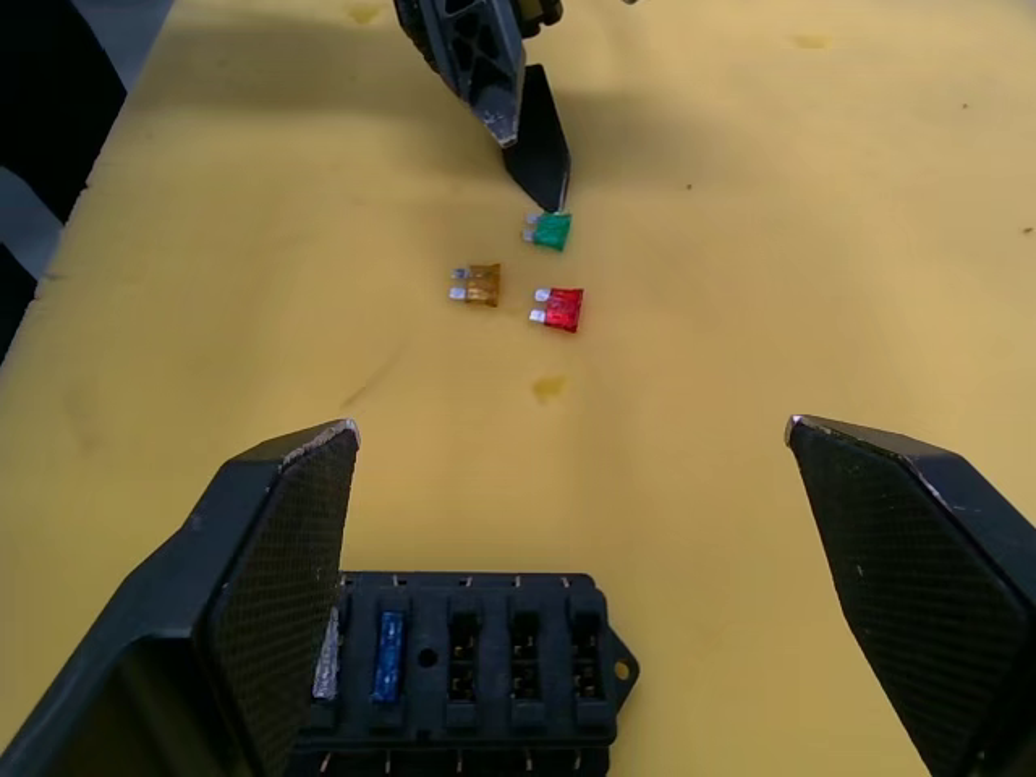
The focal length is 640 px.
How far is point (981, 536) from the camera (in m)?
0.063
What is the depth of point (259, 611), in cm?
6.5
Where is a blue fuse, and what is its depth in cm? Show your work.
Location: (389, 654)
Edge pixels: (383, 703), (393, 612)
Size in pixels = sqrt((393 - 383)**2 + (703 - 612)**2) = 92 px
Physical size ~ 2.1 cm
Distance from the camera = focal length * physical size / size in pixels = 640 * 2.1 / 92 = 14.6 cm
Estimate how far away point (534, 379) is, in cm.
23.5
